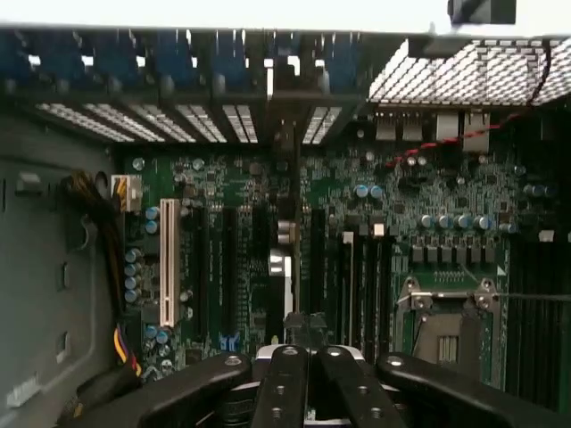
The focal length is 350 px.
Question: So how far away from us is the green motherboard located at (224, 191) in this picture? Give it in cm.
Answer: Roughly 24.9 cm from the viewpoint.

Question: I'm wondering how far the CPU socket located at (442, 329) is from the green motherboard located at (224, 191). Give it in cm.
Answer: It comes to 18.4 cm.

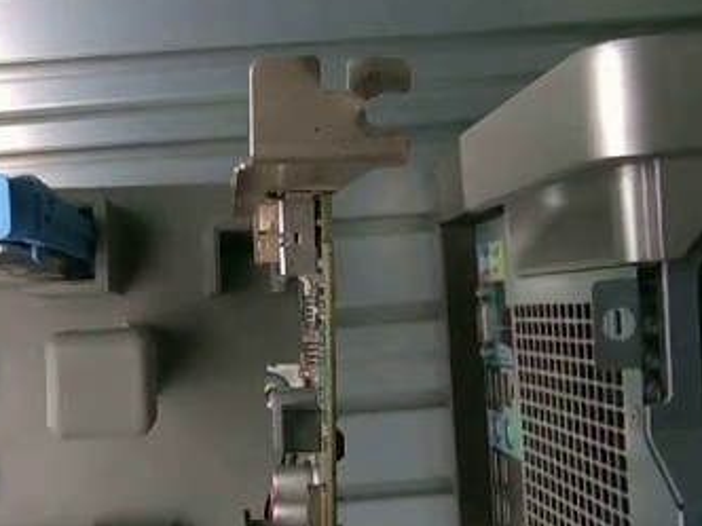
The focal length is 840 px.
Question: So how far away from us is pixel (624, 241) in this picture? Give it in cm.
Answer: Roughly 23.0 cm from the viewpoint.

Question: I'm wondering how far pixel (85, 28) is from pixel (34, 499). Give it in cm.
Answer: It comes to 21.1 cm.

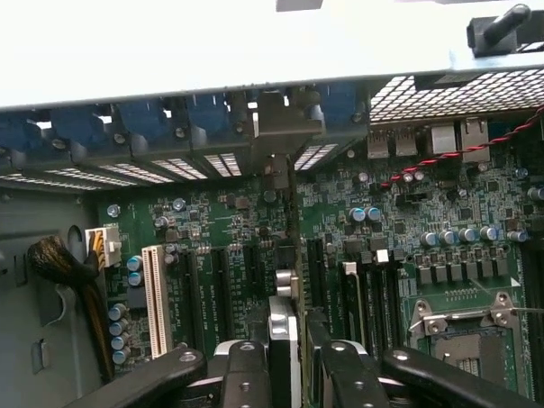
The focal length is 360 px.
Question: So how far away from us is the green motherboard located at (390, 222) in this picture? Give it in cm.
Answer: Roughly 23.5 cm from the viewpoint.

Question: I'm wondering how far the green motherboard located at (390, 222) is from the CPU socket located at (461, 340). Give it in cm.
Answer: It comes to 9.1 cm.

